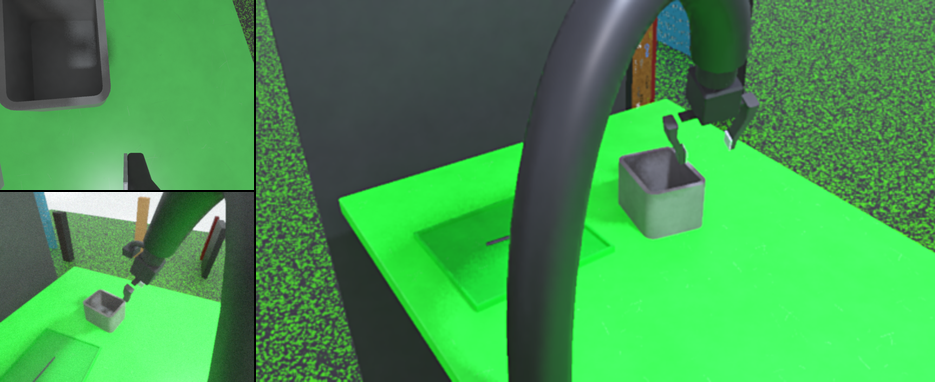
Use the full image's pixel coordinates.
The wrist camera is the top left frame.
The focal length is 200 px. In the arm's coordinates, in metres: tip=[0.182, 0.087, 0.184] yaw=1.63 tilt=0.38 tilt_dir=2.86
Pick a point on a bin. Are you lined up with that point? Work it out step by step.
Bin: at (53, 55)
Spot straight below the gripper: (84, 135)
Gap right in the image ≈ -0.045 m
Gap up in the image ≈ 0.110 m
Image right, in the arm's axes = (cos(yaw), sin(yaw)) = (cos(1.63), sin(1.63)) = (-0.059, 0.998)
Image up, in the arm's axes = (-sin(yaw), cos(yaw)) = (-0.998, -0.059)
Move = gap right × image right + gap up × image up = -0.045 × (-0.059, 0.998) + 0.110 × (-0.998, -0.059) = (-0.107, -0.051) m
Target = tip + move = (0.182, 0.087) + (-0.107, -0.051) = (0.075, 0.036) m
Distance to move = √((-0.107)² + (-0.051)²) = 0.119 m
Lined up (within 0.02 m)? 0.119 ≥ 0.02, so no
